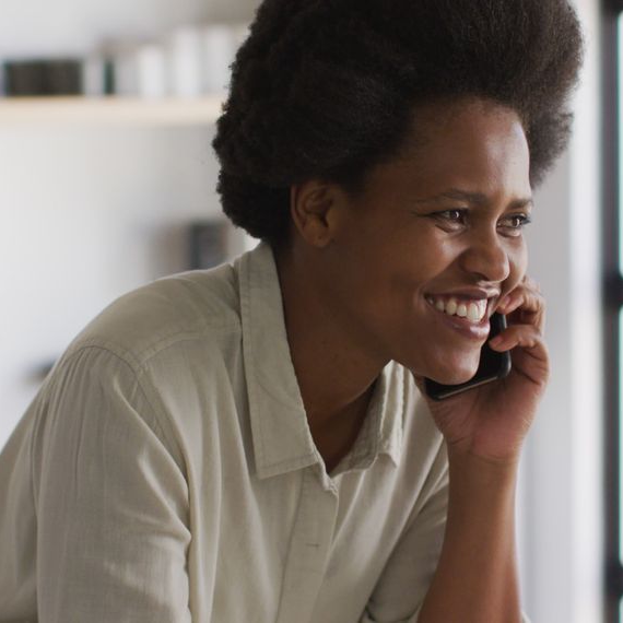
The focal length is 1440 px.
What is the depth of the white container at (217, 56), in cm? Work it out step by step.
Edges: (220, 25), (220, 94)
Physical size ~ 14.3 cm
Apparent size = 94 - 25 = 69 px
Depth = focal length * physical size / apparent size = 1440 * 14.3 / 69 = 298.4 cm
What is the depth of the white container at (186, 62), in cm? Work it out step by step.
Edges: (183, 28), (186, 98)
Physical size ~ 14.4 cm
Apparent size = sqrt((186 - 183)**2 + (98 - 28)**2) = 70 px
Depth = focal length * physical size / apparent size = 1440 * 14.4 / 70 = 296.2 cm
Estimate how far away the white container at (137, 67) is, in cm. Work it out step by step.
Edges: (141, 44), (141, 99)
Physical size ~ 11.0 cm
Apparent size = 99 - 44 = 55 px
Depth = focal length * physical size / apparent size = 1440 * 11.0 / 55 = 288.0 cm
